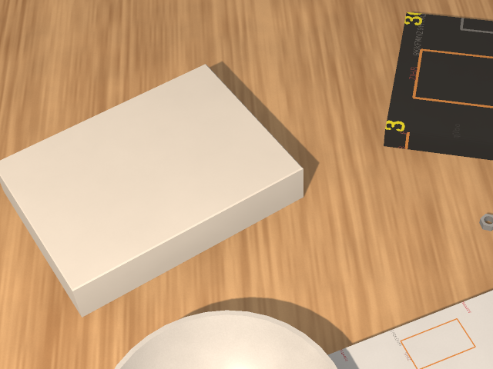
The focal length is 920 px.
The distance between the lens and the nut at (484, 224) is 58.8 cm.
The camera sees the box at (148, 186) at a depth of 59.0 cm.
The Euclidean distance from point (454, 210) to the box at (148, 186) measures 20.1 cm.
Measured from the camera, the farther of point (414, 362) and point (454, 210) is point (454, 210).
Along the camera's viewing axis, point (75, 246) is 56.2 cm out.
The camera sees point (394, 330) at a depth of 53.4 cm.
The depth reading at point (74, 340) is 55.5 cm.
